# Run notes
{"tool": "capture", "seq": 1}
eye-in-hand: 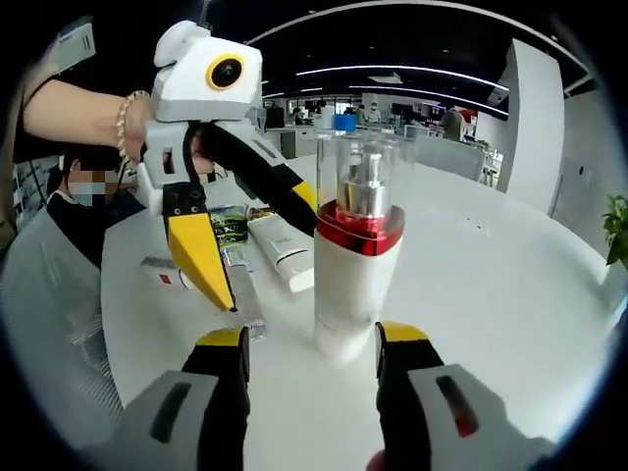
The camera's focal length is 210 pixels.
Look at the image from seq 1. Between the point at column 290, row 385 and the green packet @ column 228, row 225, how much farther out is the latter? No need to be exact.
Something like 8 in.
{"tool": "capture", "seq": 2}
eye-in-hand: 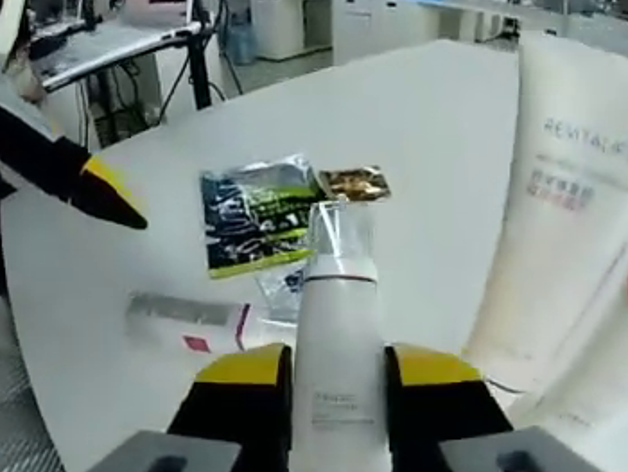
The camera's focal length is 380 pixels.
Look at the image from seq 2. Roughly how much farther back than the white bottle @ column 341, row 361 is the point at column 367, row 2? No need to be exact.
Around 90 in deeper.
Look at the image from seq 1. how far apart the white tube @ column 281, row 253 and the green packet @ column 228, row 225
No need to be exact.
It's about 6 in.
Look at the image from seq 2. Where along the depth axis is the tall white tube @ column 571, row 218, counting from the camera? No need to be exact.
Roughly 4 in.
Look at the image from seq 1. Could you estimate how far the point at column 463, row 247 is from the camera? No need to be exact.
About 11 in from the camera.
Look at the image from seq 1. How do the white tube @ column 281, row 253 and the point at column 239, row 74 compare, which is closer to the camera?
The point at column 239, row 74, it seems.
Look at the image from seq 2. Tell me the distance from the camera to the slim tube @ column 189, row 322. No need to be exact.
Maybe 8 in.
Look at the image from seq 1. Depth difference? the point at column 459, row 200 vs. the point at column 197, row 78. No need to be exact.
Around 15 in, I think.
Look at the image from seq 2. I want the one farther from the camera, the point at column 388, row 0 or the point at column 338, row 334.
The point at column 388, row 0, I'd say.
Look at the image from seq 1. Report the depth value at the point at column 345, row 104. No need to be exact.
It's 180 in away.
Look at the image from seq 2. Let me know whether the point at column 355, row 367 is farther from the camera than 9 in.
No.
